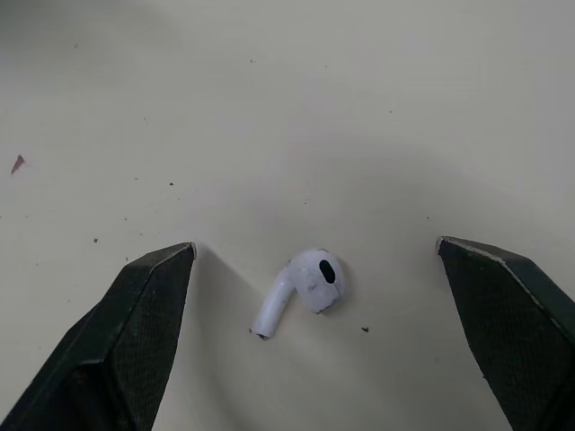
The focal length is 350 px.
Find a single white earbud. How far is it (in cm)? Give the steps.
Location: (303, 285)
Endpoints: (260, 307), (341, 267)
Span in pixels = √((341 − 260)² + (307 − 267)²) = 90 px
Physical span ≈ 2.6 cm
Depth = focal length × physical span / span in pixels = 350 × 2.6 / 90 = 10.1 cm
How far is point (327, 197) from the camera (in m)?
0.111
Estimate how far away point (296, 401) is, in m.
0.097
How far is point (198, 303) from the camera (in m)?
0.106
